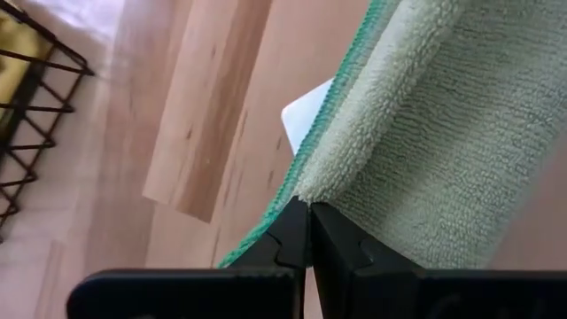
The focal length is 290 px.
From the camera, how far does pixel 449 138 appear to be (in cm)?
11.7

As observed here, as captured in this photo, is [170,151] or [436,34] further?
[170,151]

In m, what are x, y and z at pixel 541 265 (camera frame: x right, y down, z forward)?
(0.110, 0.044, 0.122)

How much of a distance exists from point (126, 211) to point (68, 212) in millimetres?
45

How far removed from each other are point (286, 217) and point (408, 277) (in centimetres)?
4.9

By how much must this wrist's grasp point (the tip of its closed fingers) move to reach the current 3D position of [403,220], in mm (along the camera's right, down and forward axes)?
(39, 5, 9)

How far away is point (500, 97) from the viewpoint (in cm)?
11.4

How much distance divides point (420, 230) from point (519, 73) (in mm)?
74

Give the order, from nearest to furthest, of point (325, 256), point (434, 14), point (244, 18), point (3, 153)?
point (325, 256) < point (434, 14) < point (244, 18) < point (3, 153)

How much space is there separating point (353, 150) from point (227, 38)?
3.85 inches

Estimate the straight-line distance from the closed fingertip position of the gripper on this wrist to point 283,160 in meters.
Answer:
0.046

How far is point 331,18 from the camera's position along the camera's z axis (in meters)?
0.140

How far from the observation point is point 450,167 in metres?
0.116

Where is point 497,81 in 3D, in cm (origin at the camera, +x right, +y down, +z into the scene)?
(8.6, -3.2, 11.5)

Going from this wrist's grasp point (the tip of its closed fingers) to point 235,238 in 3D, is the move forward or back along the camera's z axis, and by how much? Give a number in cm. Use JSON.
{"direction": "forward", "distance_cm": 4.9}

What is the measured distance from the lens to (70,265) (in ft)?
0.608

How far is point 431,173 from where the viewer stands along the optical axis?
11.8 centimetres

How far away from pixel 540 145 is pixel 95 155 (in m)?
0.230

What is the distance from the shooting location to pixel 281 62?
0.484ft

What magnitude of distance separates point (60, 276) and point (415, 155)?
228mm

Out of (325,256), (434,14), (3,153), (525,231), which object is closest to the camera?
(325,256)

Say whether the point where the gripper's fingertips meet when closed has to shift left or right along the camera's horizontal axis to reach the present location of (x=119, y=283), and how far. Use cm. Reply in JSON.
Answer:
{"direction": "left", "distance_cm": 3.0}

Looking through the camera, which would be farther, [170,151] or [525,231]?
[170,151]

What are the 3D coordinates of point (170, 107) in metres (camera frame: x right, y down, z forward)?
(-0.066, -0.031, 0.164)

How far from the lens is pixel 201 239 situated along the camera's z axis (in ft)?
0.534

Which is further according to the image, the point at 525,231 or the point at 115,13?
the point at 115,13

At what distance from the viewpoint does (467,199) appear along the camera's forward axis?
11.5 centimetres
